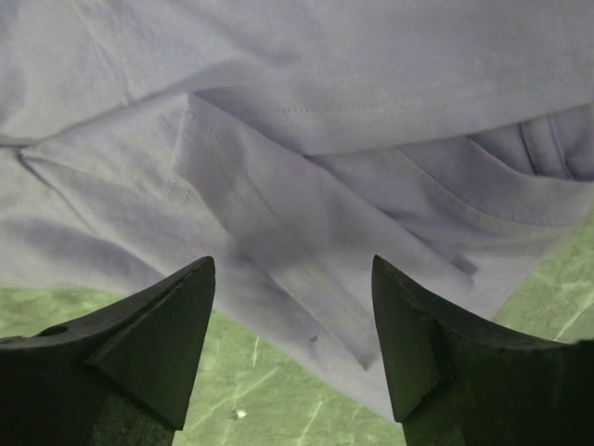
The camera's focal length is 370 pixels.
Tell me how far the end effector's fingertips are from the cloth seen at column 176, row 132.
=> It's 7 cm.
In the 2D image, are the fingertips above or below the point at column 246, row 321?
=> In the 2D image, the fingertips are above the point at column 246, row 321.
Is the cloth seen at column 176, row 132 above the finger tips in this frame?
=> Yes.
